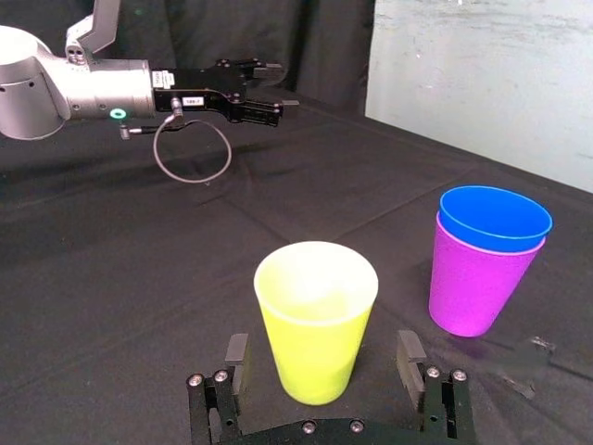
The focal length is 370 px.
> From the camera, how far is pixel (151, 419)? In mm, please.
210 mm
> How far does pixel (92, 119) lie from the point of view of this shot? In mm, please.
358 mm
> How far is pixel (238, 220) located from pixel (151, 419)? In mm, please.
216 mm
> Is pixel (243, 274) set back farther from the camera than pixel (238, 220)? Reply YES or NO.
NO
